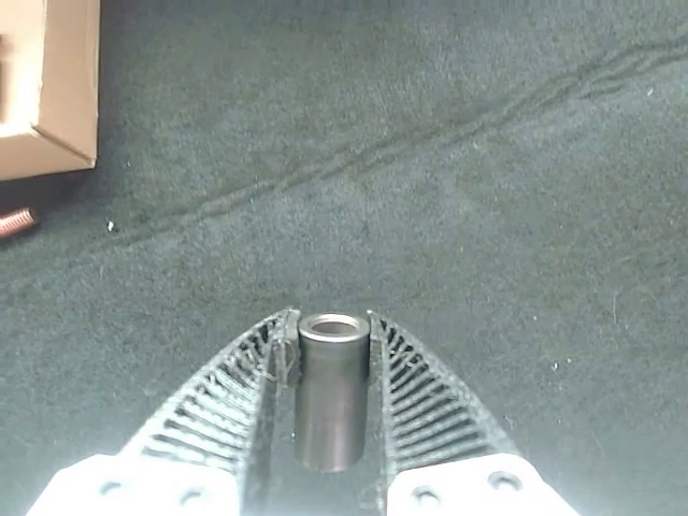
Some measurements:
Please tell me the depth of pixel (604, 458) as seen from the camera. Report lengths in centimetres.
18.0 centimetres
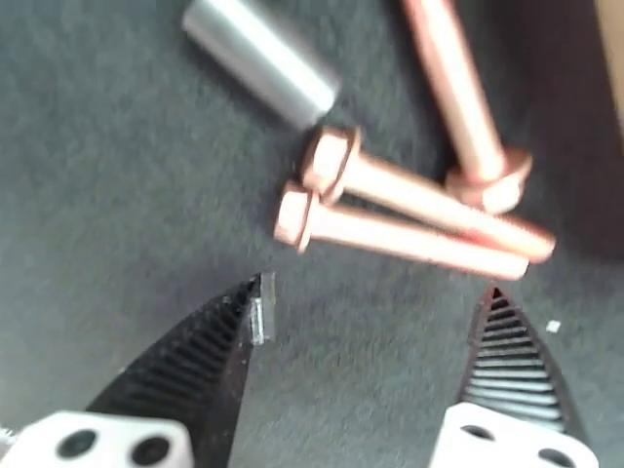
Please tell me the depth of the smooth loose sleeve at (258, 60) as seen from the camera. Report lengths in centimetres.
10.6 centimetres
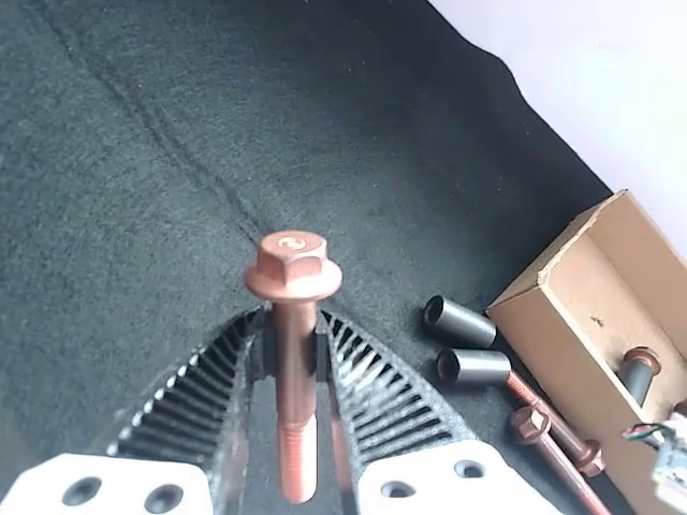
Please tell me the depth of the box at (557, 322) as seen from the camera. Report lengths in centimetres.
27.2 centimetres
